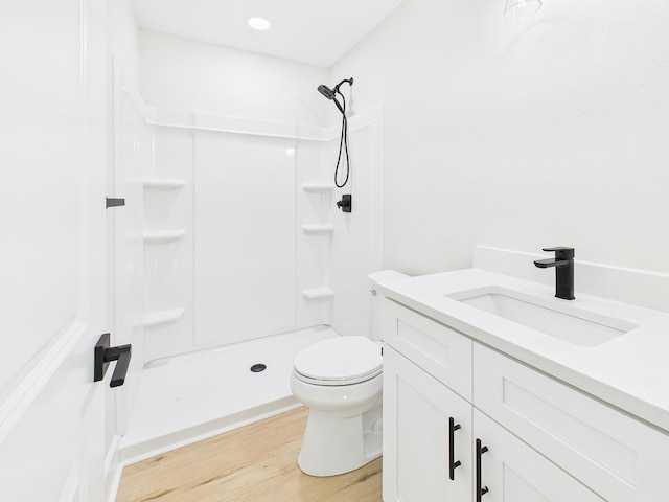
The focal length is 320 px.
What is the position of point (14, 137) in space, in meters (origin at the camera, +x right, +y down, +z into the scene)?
(-0.34, -0.12, 0.34)

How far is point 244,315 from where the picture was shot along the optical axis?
2543 millimetres

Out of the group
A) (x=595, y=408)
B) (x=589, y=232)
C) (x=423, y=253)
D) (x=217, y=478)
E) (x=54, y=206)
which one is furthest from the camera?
(x=423, y=253)

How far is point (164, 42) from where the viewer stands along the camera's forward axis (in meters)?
2.21

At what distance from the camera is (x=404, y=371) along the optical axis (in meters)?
1.04

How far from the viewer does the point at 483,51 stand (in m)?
1.37

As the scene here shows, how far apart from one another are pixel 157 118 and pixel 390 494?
2482 millimetres

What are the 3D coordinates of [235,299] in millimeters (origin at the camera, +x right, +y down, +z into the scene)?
(-773, 380, 2512)

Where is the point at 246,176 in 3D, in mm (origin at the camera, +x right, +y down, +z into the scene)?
(-683, -578, 2482)

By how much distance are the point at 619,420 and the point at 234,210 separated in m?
2.38

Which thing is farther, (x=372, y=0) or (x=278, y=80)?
(x=278, y=80)

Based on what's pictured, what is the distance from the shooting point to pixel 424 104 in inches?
66.7

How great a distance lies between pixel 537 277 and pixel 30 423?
1.36m

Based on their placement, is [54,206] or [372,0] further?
[372,0]

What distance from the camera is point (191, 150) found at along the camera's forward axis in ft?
7.57

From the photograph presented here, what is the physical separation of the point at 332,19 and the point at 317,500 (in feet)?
8.45

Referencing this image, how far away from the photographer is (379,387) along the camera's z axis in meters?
1.44

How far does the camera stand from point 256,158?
8.22ft

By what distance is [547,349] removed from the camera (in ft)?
2.08

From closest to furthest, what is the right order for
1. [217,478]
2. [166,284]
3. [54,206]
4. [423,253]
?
[54,206] → [217,478] → [423,253] → [166,284]

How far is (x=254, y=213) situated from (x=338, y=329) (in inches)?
45.9

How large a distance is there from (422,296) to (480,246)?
0.57 meters

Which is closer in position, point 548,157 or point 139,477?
point 548,157
